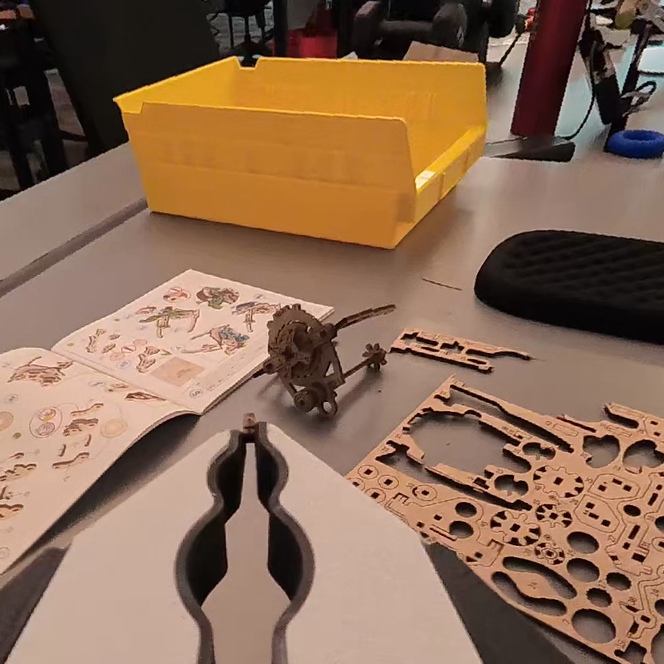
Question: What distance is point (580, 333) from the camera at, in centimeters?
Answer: That's 44.6 cm.

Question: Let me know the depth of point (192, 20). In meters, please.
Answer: Maybe 1.298 m.

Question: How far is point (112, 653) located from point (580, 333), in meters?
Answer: Roughly 0.426 m.

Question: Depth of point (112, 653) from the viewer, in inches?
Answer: Approximately 2.6 in.

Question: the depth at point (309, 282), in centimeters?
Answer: Maybe 51.7 cm.

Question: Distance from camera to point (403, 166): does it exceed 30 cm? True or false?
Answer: true

